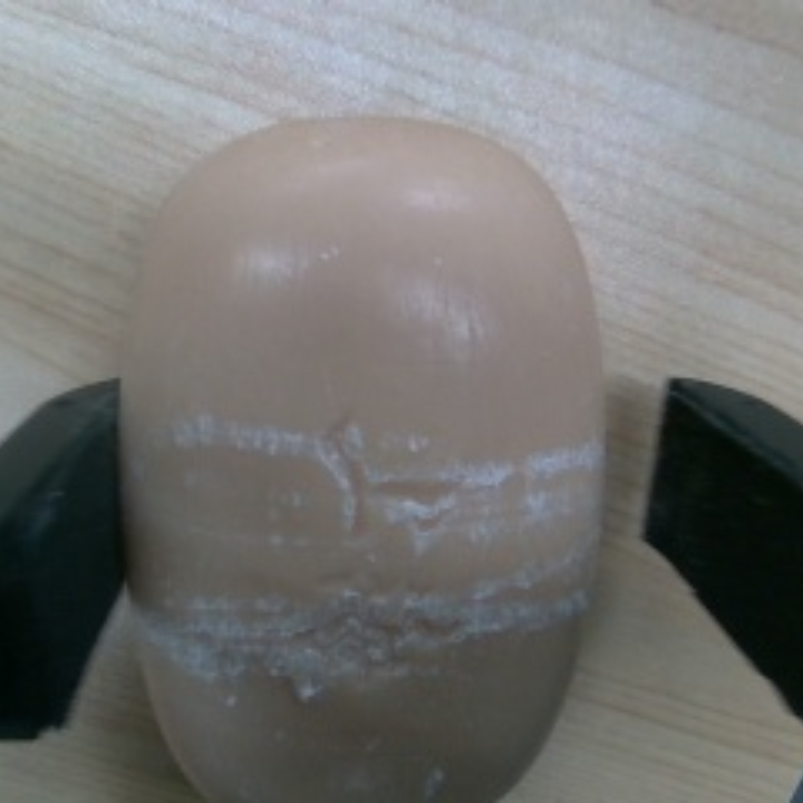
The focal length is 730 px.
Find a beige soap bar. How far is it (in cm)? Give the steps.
Pixel: (359, 453)
Edges: (125, 460), (603, 460)
Size in pixels = 603 - 125 = 478 px
Real size ≈ 5.1 cm
Distance = focal length · real size / size in pixels = 730 · 5.1 / 478 = 7.8 cm
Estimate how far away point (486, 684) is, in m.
0.076
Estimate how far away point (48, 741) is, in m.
0.110
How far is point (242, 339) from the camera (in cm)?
7.0
